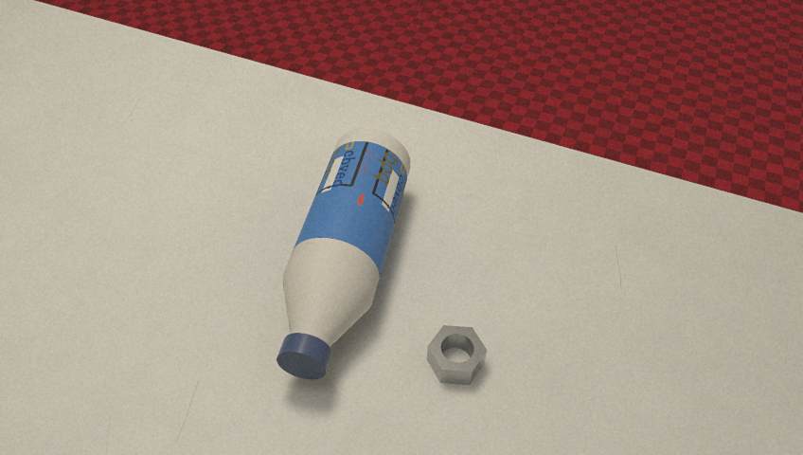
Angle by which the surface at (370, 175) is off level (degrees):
20 deg
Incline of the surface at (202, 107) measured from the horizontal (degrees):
0 deg
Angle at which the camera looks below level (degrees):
48 deg
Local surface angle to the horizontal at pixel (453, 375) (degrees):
90 deg
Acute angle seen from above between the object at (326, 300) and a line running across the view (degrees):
79 deg
